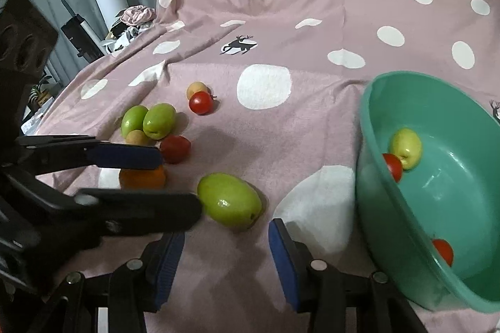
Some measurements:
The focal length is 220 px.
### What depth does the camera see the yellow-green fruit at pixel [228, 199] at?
14 cm

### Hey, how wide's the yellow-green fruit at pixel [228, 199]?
3 cm

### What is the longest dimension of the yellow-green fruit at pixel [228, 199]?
5 cm

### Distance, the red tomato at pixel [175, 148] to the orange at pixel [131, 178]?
5 cm

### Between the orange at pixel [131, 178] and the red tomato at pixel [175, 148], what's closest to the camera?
the orange

